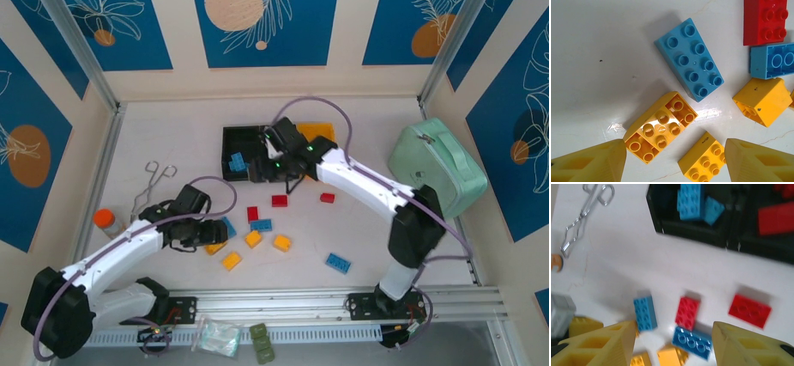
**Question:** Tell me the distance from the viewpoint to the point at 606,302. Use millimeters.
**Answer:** 347 millimeters

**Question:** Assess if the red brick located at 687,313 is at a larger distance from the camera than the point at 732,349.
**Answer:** yes

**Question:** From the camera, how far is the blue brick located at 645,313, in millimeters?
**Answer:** 278 millimeters

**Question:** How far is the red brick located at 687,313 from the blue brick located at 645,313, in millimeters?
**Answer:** 84 millimeters

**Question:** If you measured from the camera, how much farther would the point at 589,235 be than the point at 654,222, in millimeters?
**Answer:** 136 millimeters

